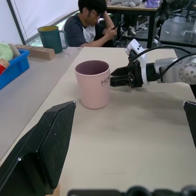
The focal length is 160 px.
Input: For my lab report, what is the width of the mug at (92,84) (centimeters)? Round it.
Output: The mug at (92,84) measures 8 cm across.
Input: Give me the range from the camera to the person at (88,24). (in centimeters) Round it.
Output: The range from the camera to the person at (88,24) is 129 cm.
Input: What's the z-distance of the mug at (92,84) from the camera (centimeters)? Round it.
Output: The camera is separated from the mug at (92,84) by 37 cm.
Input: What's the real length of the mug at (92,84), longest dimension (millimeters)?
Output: The object referred to as the mug at (92,84) is roughly 124 mm long.
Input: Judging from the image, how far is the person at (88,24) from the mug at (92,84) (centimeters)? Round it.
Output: The segment joining the person at (88,24) and the mug at (92,84) has a length of 110 cm.
